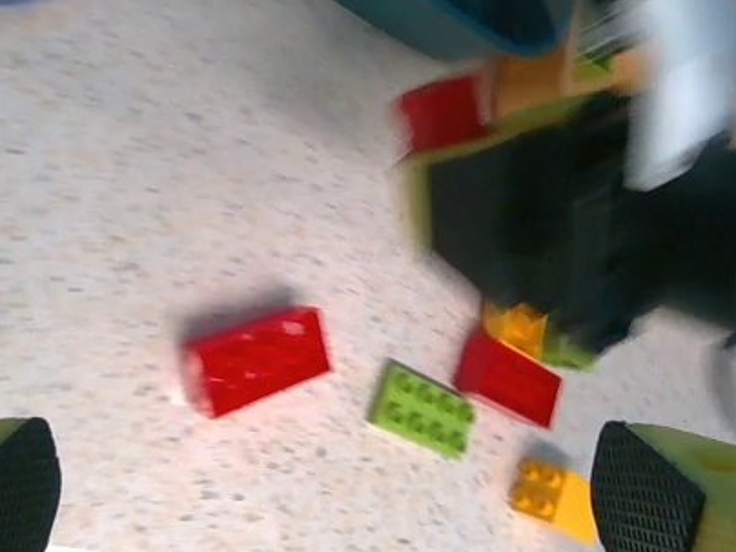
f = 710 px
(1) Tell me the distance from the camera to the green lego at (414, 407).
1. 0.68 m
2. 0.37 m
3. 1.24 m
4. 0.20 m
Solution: 2.
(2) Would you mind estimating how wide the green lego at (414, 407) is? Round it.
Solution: 0.03 m.
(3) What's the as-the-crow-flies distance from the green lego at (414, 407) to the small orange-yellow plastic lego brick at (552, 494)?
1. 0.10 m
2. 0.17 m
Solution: 1.
